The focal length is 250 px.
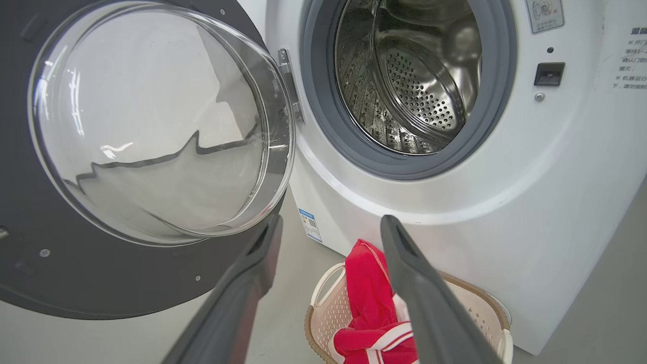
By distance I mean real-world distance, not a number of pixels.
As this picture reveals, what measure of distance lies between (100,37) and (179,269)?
0.920 ft

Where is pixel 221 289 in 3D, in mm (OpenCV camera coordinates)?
(-29, 26, 74)

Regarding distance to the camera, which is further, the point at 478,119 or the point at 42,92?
the point at 478,119

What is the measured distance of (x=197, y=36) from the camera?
0.328 m

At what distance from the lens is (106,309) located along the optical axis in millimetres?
268

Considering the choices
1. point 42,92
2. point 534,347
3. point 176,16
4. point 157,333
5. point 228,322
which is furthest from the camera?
point 157,333

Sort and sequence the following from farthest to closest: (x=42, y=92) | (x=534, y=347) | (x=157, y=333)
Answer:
(x=157, y=333) > (x=534, y=347) > (x=42, y=92)

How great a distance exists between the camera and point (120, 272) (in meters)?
0.278

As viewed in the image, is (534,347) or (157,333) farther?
(157,333)

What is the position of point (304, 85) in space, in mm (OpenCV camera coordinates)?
(-32, -231, 490)

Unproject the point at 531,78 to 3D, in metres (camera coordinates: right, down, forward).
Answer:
(0.222, -0.130, 0.250)

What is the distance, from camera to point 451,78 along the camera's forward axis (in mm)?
633

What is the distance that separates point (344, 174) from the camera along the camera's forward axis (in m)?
0.546

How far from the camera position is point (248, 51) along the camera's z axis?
38.9 cm

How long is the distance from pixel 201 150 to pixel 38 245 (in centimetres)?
19.9

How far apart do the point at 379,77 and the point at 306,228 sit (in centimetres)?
51.8

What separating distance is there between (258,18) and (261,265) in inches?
20.46

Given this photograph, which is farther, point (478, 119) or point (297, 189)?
point (297, 189)

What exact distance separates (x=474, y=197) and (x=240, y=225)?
356 mm

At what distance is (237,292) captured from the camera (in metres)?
0.072

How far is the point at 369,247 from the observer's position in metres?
0.540

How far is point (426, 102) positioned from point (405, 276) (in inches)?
29.16

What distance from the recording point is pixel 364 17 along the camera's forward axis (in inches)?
25.37
